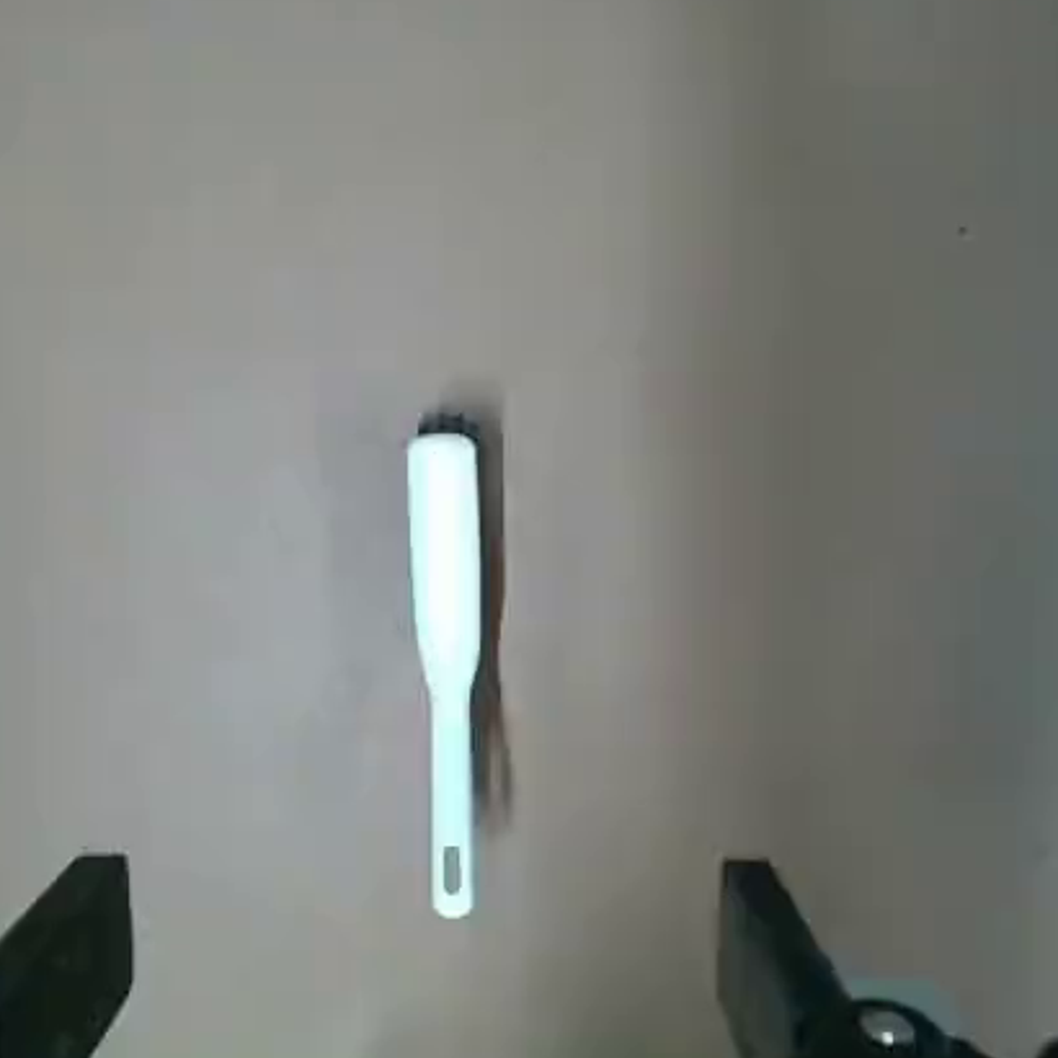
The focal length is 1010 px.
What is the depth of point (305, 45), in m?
0.570
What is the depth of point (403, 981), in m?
0.677
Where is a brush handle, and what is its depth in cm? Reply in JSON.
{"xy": [447, 716], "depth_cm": 58.3}
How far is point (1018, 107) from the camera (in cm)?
56.1
